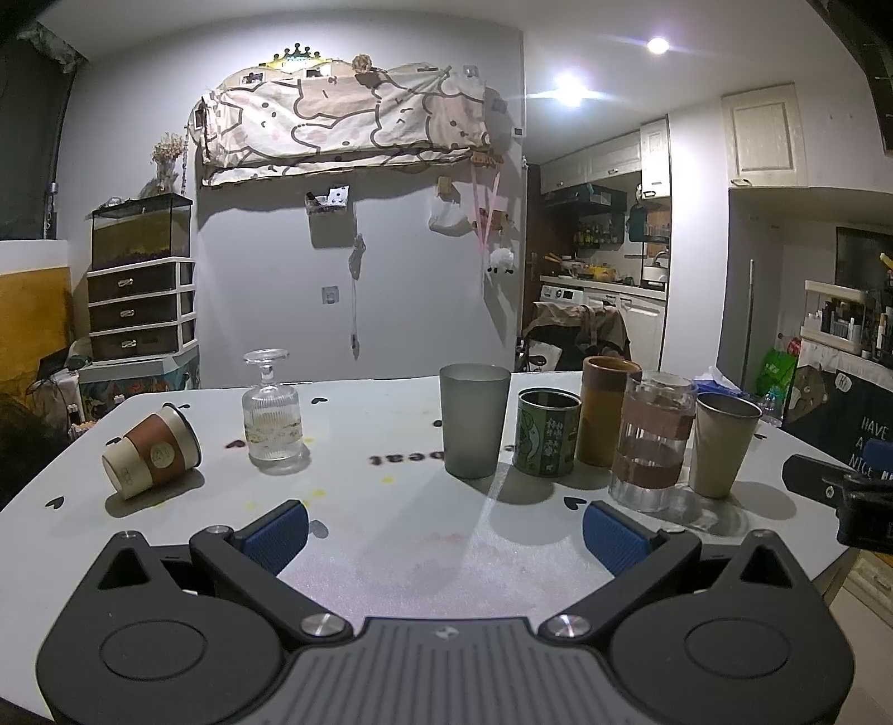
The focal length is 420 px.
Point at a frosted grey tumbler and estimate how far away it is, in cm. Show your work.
Position in the image: (474, 427)
Endpoints: (474, 363), (474, 479)
Size in the image = 479 − 363 = 116 px
Actual size ≈ 12.9 cm
Distance = focal length × actual size ÷ size in the image = 420 × 12.9 ÷ 116 = 46.7 cm
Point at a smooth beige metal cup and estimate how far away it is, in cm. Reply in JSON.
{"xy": [722, 444], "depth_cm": 36.8}
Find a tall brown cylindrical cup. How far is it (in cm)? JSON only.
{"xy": [605, 419], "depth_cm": 45.7}
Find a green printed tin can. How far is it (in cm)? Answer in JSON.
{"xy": [546, 439], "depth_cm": 43.9}
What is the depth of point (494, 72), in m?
1.134
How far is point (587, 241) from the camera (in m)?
3.355
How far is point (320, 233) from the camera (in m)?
1.216
